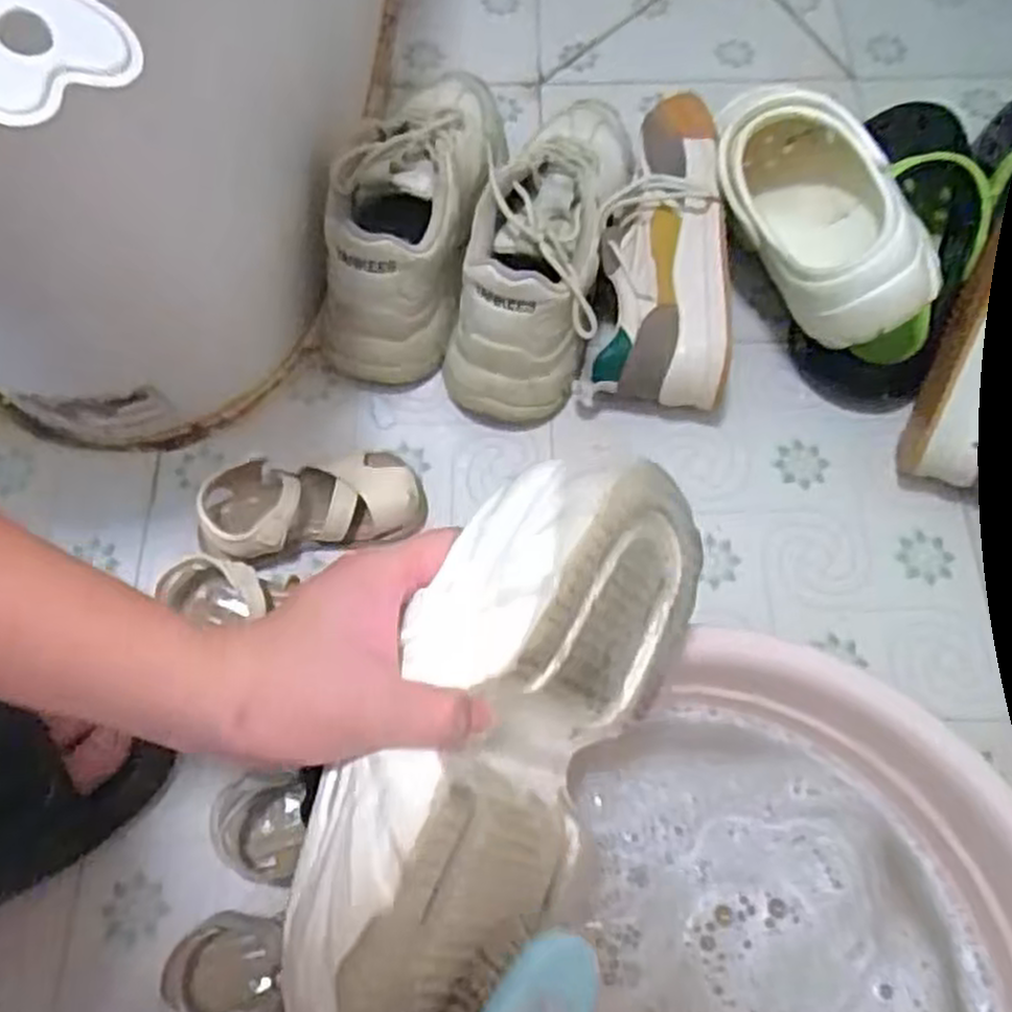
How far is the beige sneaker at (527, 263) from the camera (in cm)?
64.5
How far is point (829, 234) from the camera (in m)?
0.549
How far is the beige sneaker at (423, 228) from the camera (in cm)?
66.2
